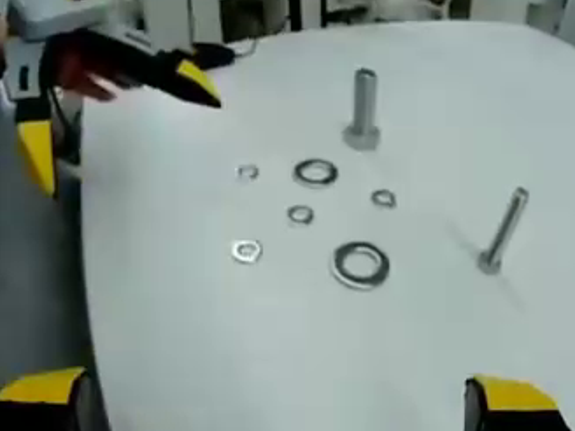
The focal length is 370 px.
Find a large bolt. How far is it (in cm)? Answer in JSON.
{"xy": [363, 134], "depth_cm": 30.8}
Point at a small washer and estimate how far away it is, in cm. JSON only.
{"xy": [312, 172], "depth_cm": 29.4}
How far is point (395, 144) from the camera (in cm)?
31.8
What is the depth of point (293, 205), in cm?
26.5
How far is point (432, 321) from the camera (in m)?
0.186
